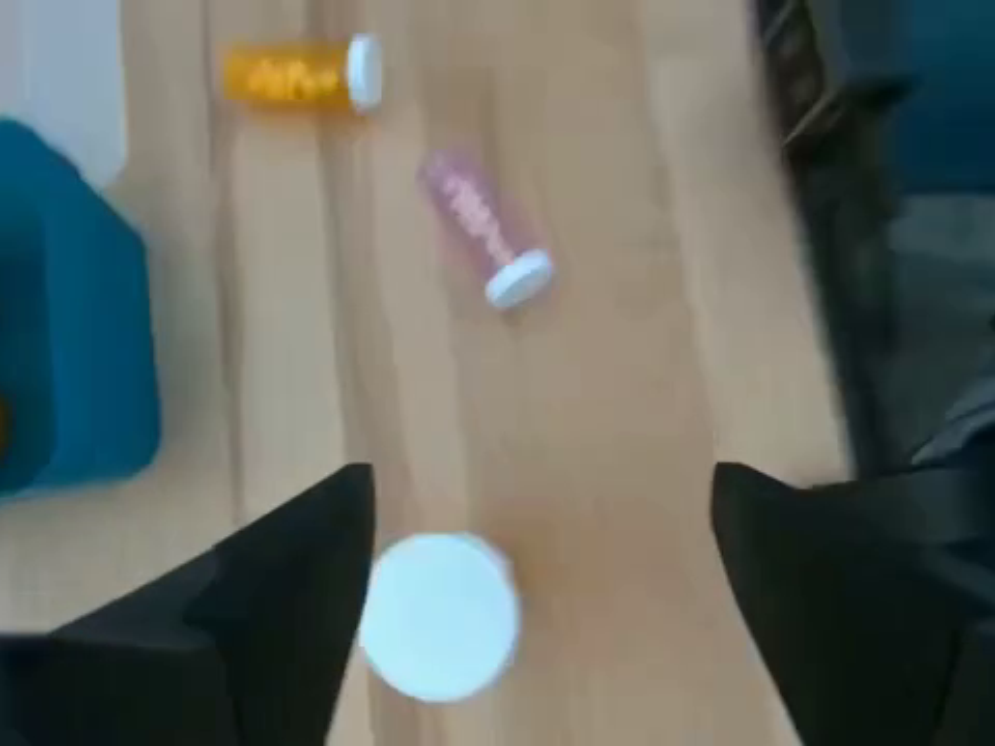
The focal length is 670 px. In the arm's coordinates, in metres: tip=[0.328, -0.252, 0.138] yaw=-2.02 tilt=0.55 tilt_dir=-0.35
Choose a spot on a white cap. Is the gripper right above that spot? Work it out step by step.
White cap: at (436, 618)
Going straight down, the gripper lands at: (538, 505)
Offset right in the image ≈ -0.029 m
Offset up in the image ≈ -0.032 m
Image right, in the arm's axes = (cos(yaw), sin(yaw)) = (cos(-2.02), sin(-2.02)) = (-0.434, -0.901)
Image up, in the arm's axes = (-sin(yaw), cos(yaw)) = (0.901, -0.434)
Move = offset right · image right + offset up · image up = -0.029 · (-0.434, -0.901) + (-0.032) · (0.901, -0.434) = (-0.016, 0.040) m
Goal = tip + move = (0.328, -0.252) + (-0.016, 0.040) = (0.312, -0.212) m
Length of the move = √((-0.016)² + 0.040²) = 0.043 m
Lined up (within 0.02 m)? 0.043 ≥ 0.02, so no
